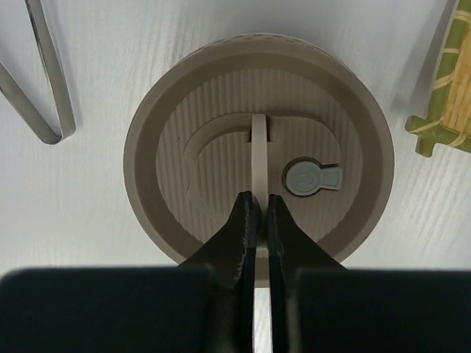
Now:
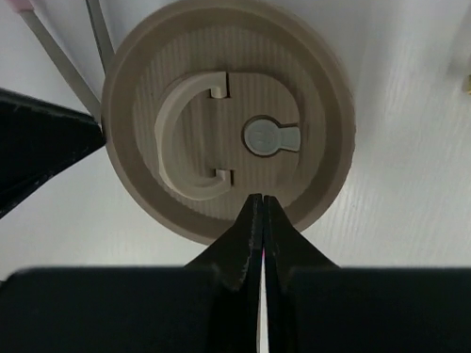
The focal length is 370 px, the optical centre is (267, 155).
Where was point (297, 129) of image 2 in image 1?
moved
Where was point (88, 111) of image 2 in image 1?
[31, 130]
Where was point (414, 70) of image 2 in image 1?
hidden
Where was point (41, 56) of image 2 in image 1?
out of view
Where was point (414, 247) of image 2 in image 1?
[357, 262]
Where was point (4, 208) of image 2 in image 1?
moved
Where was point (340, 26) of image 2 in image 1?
hidden
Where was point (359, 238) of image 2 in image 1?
hidden
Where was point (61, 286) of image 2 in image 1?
on the gripper
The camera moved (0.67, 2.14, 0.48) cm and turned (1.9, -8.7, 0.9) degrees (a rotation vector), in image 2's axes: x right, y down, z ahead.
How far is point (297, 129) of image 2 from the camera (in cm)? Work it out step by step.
Match in image 1: it moved, so can't triangulate
Estimated depth ≈ 15.5 cm
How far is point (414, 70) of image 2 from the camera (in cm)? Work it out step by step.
Match in image 1: hidden, so can't triangulate
Estimated depth ≈ 19.6 cm
